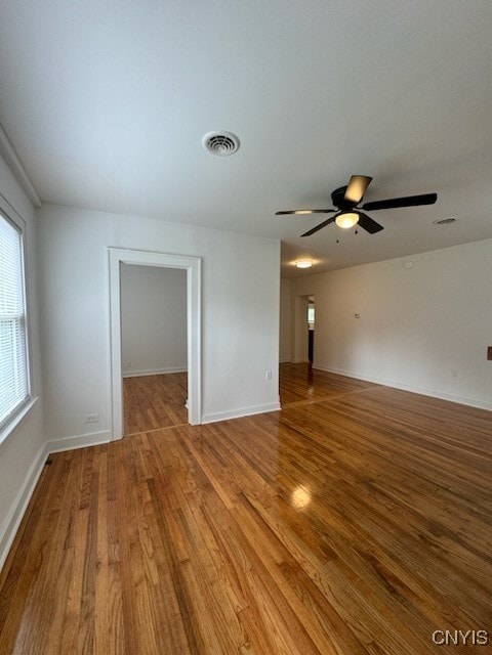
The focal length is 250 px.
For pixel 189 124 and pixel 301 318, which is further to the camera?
pixel 301 318

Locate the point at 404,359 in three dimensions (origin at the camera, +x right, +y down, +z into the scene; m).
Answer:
(3.13, 0.64, 5.02)

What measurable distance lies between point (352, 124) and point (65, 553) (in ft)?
10.1

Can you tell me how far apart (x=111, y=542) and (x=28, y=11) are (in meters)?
2.62

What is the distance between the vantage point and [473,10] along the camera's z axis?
0.95 metres

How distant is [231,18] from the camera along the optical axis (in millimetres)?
986

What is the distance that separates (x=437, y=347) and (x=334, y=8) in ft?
16.3

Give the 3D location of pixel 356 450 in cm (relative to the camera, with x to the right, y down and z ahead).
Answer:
(118, 132, 272)

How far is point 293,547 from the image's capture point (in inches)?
61.6

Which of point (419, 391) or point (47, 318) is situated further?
point (419, 391)

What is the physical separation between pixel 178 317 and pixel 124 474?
14.9 ft

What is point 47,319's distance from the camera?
104 inches

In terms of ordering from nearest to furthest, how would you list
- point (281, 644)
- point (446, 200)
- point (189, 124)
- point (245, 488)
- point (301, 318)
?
point (281, 644) → point (189, 124) → point (245, 488) → point (446, 200) → point (301, 318)

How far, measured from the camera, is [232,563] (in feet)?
4.78

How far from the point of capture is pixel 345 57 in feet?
3.71

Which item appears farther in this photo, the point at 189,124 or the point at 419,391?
the point at 419,391

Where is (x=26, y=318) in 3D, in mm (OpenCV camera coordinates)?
(-1890, -75, 2186)

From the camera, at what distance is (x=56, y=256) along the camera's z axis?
8.71 ft

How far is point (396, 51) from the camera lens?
43.4 inches

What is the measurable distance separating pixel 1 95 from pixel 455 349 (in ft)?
19.3

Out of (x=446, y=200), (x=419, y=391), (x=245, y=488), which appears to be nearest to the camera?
(x=245, y=488)

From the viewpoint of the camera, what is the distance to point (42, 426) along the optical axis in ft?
8.41

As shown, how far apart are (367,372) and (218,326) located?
155 inches
